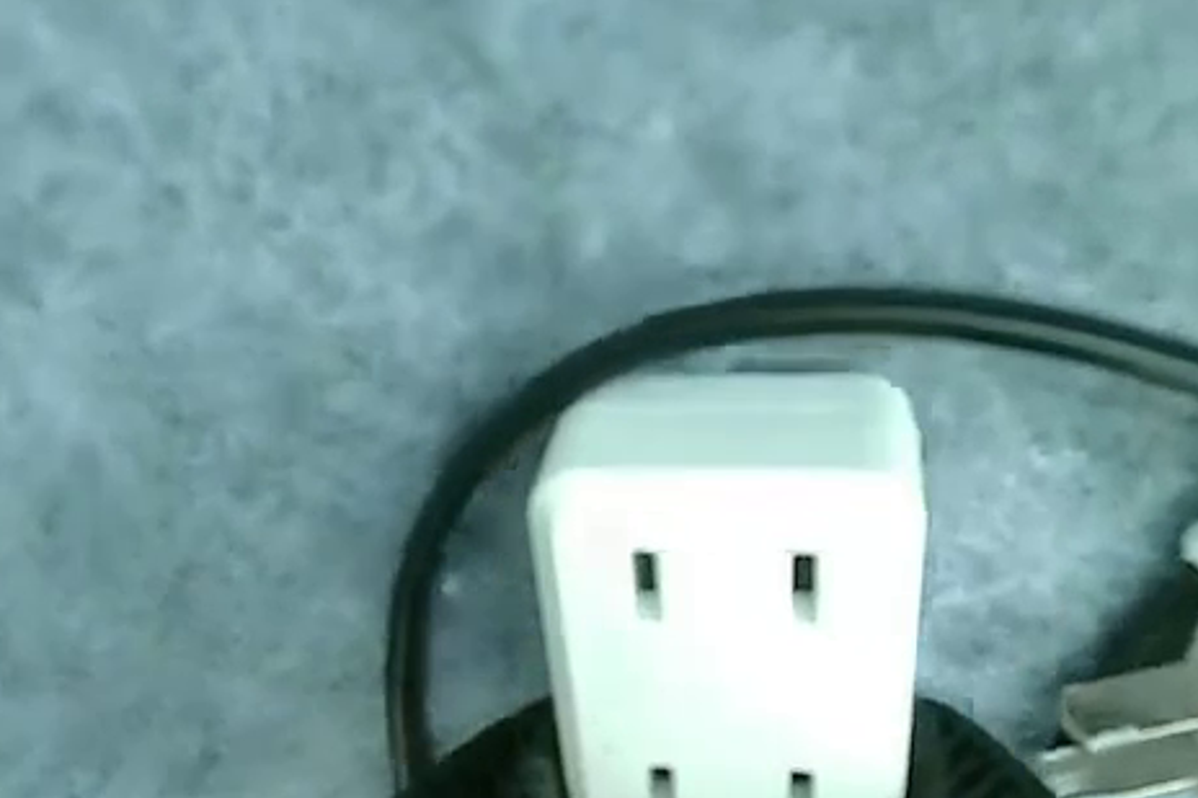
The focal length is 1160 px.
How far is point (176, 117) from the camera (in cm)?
10.2
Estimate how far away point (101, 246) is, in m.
0.108
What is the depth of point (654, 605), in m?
0.098
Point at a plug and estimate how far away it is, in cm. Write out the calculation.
Pixel: (726, 525)
Edges: (548, 649), (915, 649)
Span in pixels = 915 − 548 = 367 px
True span ≈ 3.1 cm
Distance from the camera = focal length × true span ÷ span in pixels = 1160 × 3.1 ÷ 367 = 9.8 cm
